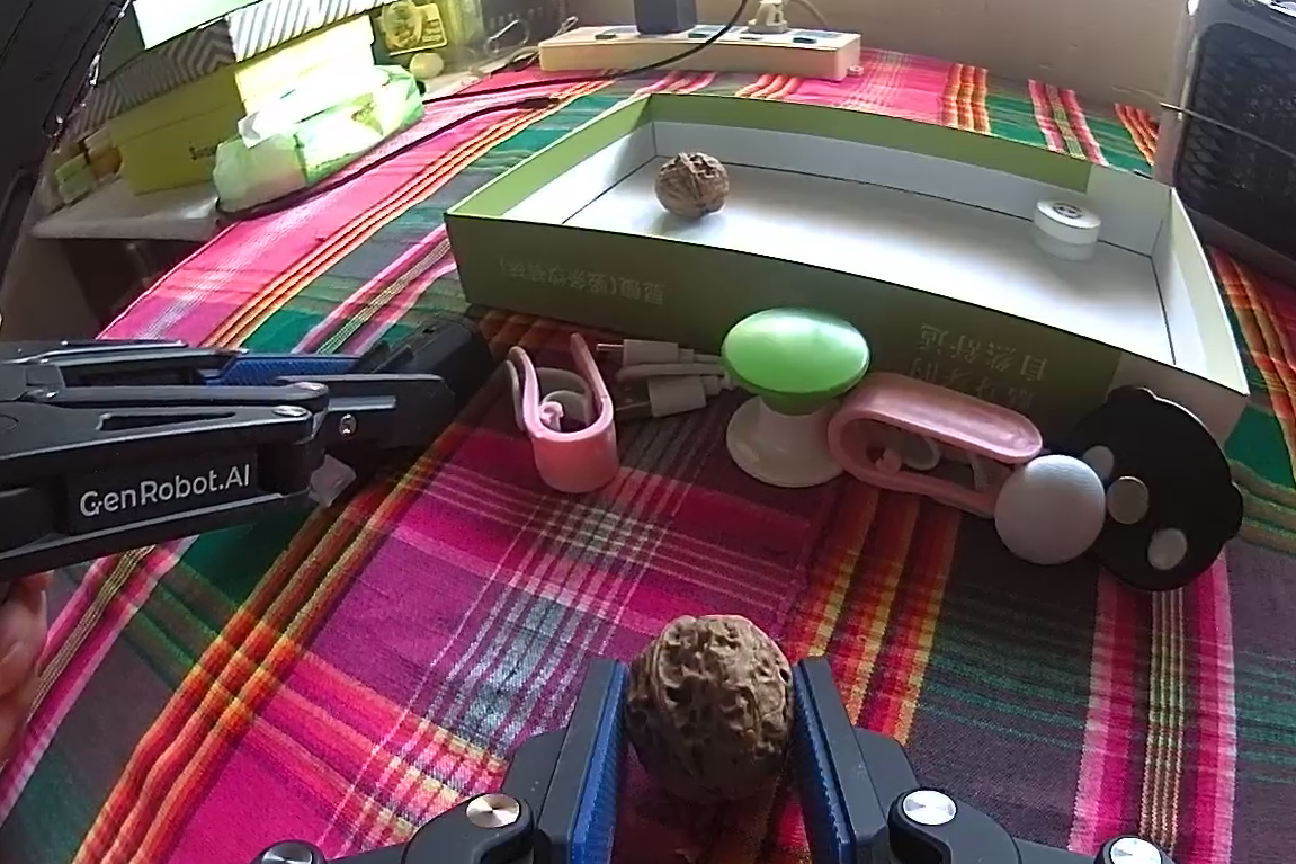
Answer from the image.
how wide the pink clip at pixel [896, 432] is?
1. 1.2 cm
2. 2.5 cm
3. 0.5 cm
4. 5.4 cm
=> 2
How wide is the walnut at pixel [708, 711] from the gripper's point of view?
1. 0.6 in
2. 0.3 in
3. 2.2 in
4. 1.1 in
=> 4
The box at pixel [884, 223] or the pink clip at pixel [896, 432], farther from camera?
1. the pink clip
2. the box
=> 2
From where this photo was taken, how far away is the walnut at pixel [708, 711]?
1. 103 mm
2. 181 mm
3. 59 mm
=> 1
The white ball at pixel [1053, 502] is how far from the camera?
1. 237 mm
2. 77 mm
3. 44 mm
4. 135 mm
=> 4
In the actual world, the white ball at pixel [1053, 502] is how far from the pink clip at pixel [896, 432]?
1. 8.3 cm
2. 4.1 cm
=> 2
